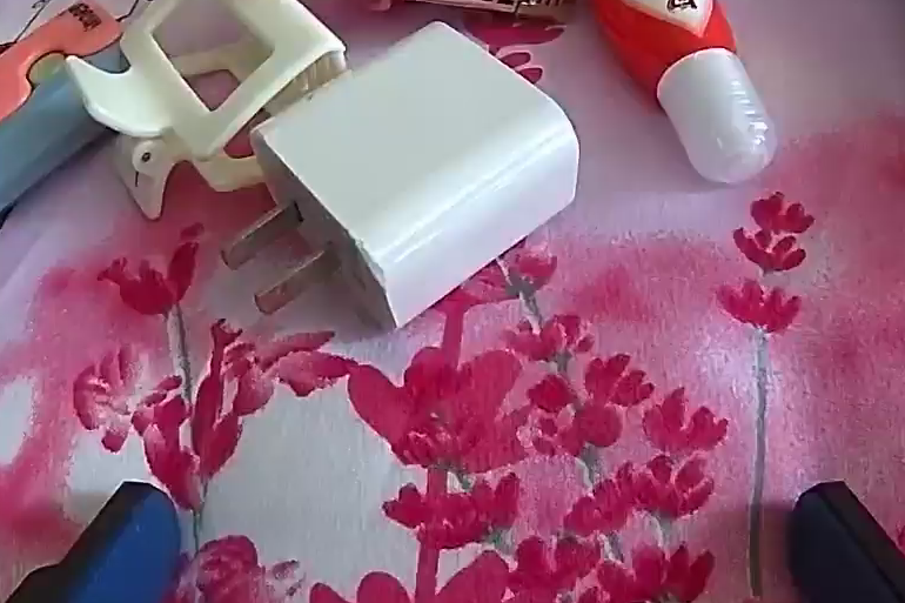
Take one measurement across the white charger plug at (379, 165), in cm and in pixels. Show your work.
Real span ≈ 4.2 cm
Edge pixels: (322, 86), (463, 282)
Span in pixels = √((463 − 322)² + (282 − 86)²) = 241 px
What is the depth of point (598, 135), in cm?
14.6
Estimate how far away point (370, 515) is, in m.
0.106
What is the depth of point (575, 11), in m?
0.168
